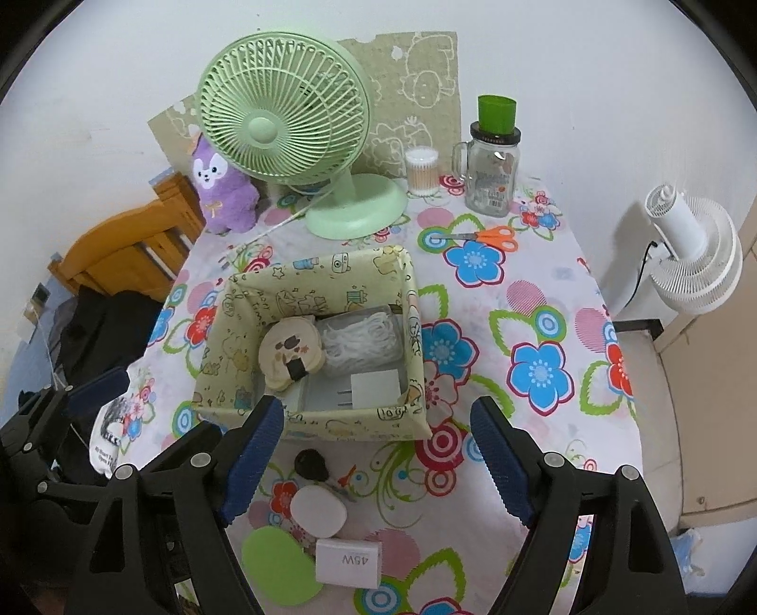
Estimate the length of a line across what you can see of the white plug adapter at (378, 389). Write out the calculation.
True size ≈ 4.4 cm
Edge pixels: (351, 392), (399, 387)
Apparent size = sqrt((399 - 351)^2 + (392 - 387)^2) = 48 px
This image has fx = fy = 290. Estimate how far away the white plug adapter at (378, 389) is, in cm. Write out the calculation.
Distance = focal length * true size / apparent size = 290 * 4.4 / 48 = 26.6 cm
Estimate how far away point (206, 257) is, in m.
0.482
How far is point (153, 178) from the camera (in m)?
0.467
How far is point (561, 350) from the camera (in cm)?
28.2
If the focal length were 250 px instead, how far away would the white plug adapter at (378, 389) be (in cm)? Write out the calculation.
Distance = focal length * true size / apparent size = 250 * 4.4 / 48 = 22.9 cm
